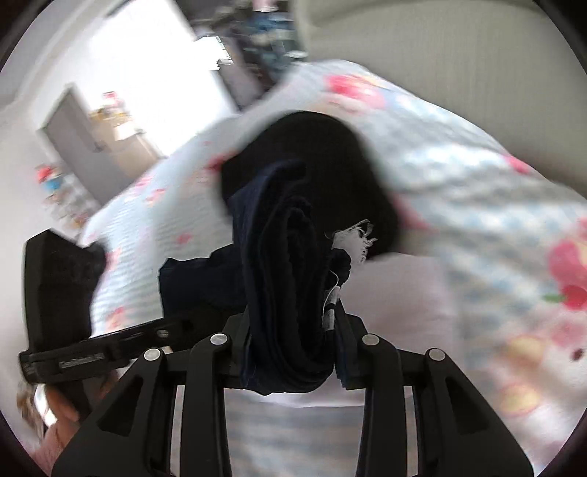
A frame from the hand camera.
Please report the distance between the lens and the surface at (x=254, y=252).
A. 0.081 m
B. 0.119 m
A. 0.081 m
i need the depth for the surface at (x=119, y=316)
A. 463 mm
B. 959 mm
A. 463 mm
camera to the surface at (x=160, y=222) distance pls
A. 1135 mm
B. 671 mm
B. 671 mm
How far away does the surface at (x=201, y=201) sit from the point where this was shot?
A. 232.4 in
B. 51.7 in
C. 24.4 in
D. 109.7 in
C. 24.4 in
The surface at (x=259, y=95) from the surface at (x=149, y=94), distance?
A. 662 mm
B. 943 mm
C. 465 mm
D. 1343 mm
B. 943 mm
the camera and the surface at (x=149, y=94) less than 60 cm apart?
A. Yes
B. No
B. No
